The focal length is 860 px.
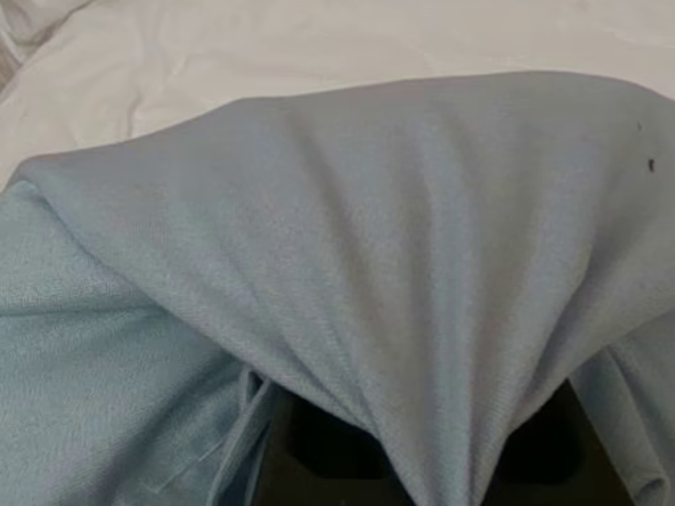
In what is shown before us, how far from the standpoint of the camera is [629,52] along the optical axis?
881 mm

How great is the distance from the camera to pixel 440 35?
0.953 meters

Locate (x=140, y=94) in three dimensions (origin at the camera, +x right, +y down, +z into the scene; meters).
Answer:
(-0.221, -0.177, 0.962)

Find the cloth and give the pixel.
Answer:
(391, 217)

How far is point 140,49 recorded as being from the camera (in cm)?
102.9

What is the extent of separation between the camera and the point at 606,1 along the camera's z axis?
37.29 inches

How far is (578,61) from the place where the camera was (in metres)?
0.883

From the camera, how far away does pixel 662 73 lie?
2.784ft

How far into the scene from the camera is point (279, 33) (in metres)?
1.006

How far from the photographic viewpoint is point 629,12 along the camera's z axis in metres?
0.930
